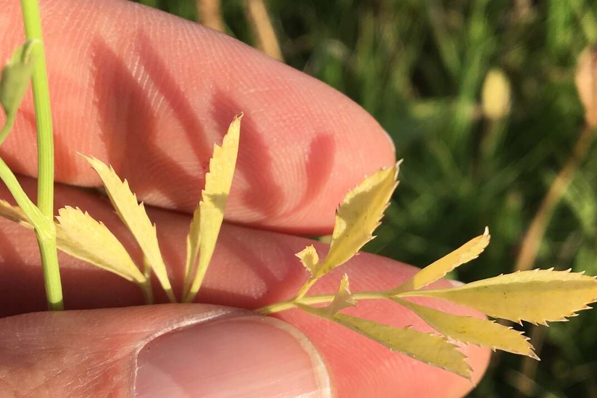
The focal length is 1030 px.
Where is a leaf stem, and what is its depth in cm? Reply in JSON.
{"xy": [317, 300], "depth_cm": 9.9}
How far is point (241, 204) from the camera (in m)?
0.146
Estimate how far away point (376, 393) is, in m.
0.148
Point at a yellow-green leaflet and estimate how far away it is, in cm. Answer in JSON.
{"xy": [528, 296], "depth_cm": 8.8}
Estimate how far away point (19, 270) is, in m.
0.138
